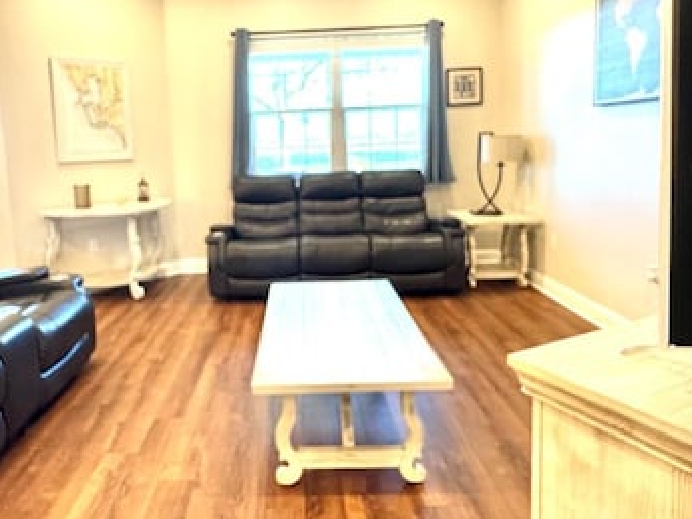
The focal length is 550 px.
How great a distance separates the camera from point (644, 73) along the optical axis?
3.01 m

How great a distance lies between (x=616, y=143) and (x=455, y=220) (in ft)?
5.06

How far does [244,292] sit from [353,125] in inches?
76.6

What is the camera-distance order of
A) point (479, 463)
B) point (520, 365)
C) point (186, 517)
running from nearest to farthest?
point (520, 365), point (186, 517), point (479, 463)

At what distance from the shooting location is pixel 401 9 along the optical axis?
4.94 metres

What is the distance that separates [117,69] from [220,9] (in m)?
1.11

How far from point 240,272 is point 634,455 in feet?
12.2

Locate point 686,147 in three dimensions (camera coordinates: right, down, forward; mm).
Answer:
(403, -139, 702)

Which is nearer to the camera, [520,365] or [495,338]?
[520,365]

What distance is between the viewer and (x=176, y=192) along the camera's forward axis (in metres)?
5.12

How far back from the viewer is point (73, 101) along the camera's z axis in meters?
4.30

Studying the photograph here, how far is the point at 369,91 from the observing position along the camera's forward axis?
202 inches

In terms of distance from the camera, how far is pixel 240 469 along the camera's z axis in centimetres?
220

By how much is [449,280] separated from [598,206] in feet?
4.02

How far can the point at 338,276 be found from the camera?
14.6 ft

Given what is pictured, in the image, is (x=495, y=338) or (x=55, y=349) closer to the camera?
(x=55, y=349)

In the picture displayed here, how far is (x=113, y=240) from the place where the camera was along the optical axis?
185 inches

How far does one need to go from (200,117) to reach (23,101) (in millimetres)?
1539

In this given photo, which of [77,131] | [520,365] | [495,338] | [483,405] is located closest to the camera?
[520,365]

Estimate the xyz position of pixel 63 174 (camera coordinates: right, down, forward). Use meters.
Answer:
(-2.40, -0.73, 4.37)

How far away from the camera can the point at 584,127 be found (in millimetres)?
3757

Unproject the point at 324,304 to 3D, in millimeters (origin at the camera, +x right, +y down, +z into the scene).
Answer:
(-126, 213, 2832)
